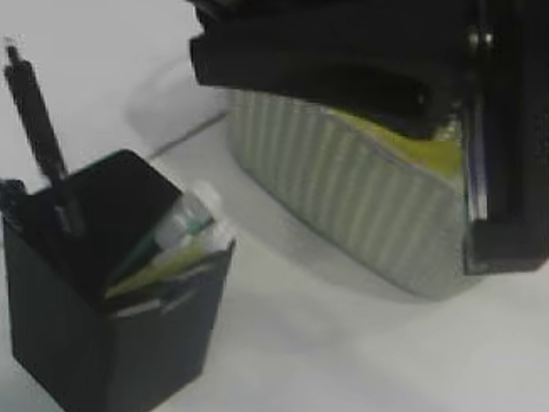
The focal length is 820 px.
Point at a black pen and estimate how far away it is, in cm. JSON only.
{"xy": [19, 74], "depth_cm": 31.7}
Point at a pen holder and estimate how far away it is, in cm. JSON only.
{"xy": [104, 360], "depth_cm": 34.9}
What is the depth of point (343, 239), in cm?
49.0
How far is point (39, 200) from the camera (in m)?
0.362
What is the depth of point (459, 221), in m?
0.419
